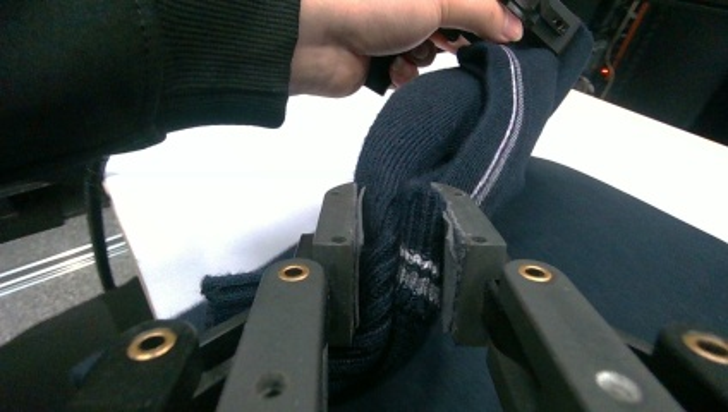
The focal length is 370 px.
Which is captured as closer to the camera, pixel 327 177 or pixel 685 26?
pixel 327 177

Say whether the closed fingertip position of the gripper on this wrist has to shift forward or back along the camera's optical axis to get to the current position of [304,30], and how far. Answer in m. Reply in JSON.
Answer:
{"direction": "forward", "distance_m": 0.042}

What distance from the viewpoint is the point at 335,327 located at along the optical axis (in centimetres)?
8.1

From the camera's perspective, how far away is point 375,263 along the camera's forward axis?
3.68 inches

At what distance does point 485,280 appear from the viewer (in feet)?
0.260

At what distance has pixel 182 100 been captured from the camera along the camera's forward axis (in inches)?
5.50

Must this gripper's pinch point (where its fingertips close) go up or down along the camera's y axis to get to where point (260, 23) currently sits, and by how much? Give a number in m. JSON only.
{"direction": "up", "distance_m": 0.075}

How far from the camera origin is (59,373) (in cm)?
22.3

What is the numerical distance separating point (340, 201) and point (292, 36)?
87 millimetres

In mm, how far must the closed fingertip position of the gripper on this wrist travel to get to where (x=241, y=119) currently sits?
92

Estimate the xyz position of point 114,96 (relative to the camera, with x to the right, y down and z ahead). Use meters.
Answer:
(-0.080, -0.035, 0.120)

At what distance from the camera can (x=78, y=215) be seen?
3.786 feet

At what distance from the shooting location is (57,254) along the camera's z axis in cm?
102.6

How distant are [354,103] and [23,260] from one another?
3.664ft

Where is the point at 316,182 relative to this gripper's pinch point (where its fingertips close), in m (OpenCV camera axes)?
(-0.045, -0.024, 0.175)

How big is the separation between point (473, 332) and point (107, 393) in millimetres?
68

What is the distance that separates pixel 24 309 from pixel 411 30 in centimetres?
116.4

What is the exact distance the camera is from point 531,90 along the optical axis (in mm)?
193

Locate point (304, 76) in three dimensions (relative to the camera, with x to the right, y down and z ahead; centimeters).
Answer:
(-2.7, -5.9, 17.0)

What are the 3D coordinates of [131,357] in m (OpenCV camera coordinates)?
(-0.034, 0.022, 0.054)

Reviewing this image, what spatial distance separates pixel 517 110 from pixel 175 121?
5.91 inches

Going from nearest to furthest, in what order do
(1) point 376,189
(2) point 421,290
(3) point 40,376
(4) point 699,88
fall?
(2) point 421,290 → (1) point 376,189 → (3) point 40,376 → (4) point 699,88

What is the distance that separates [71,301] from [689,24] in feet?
7.051

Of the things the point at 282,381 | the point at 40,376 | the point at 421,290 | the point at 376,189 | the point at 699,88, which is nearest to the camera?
the point at 282,381

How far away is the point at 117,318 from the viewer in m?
0.250

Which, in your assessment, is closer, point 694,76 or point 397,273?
point 397,273
